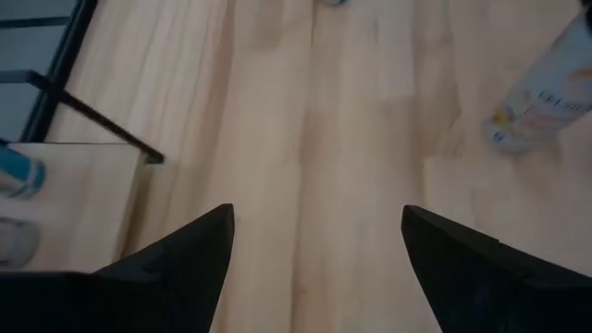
If the end effector wanted to touch the white can located at <548, 101>, how should it shift along each of its own axes?
A) left: 19 centimeters, up: 3 centimeters, forward: 15 centimeters B) right: 19 centimeters, up: 3 centimeters, forward: 15 centimeters C) right: 19 centimeters, down: 3 centimeters, forward: 15 centimeters D) left: 19 centimeters, down: 3 centimeters, forward: 15 centimeters
Answer:
B)
